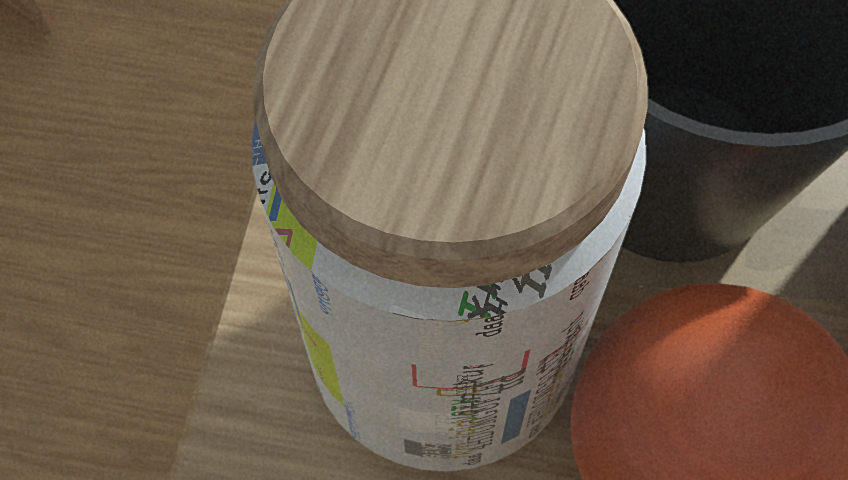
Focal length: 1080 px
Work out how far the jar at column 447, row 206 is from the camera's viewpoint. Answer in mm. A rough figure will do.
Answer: The depth is 167 mm.
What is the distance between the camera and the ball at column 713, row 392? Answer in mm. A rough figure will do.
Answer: I'd estimate 220 mm.
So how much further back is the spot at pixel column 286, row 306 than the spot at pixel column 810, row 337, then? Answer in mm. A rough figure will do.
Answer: Looks like 69 mm.
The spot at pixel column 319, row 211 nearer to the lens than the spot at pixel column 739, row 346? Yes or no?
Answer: yes
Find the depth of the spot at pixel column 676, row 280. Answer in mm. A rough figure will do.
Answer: I'd estimate 303 mm.
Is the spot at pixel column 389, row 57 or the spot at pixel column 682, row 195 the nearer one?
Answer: The spot at pixel column 389, row 57 is closer to the camera.
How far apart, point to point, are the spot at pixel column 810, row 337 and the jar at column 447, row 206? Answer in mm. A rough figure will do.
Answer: About 105 mm.
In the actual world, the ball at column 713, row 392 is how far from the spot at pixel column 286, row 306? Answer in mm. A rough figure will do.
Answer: My estimate is 127 mm.
